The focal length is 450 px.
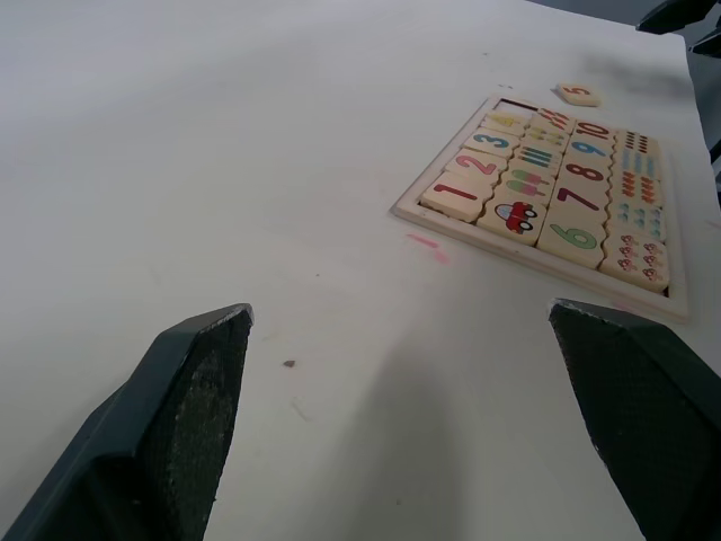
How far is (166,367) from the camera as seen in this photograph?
0.066m

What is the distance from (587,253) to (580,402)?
12.6 cm

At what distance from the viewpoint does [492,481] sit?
119mm

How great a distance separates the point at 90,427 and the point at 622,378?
3.27 inches

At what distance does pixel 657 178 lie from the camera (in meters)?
0.266

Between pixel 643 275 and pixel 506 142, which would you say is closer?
pixel 643 275

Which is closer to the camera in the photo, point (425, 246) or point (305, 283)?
point (305, 283)

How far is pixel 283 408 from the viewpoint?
12.7 cm

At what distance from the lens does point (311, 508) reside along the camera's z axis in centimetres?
10.8

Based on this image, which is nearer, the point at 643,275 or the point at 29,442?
the point at 29,442

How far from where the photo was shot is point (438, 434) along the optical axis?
12.7cm

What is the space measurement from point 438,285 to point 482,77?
0.919 feet

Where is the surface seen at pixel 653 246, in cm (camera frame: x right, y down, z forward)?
(13.9, -1.1, 20.9)

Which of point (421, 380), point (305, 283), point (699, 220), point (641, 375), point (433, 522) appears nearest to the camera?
point (641, 375)

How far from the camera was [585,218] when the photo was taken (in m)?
0.219

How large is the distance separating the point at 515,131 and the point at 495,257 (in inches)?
5.36

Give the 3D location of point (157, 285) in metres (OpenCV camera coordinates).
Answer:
(-0.071, 0.006, 0.155)

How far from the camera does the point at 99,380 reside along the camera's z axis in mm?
125

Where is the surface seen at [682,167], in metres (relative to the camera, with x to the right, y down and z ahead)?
(0.216, -0.068, 0.294)

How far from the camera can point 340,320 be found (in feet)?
0.508

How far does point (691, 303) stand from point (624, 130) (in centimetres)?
18.1

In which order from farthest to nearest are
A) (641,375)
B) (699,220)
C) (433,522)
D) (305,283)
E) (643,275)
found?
(699,220)
(643,275)
(305,283)
(433,522)
(641,375)
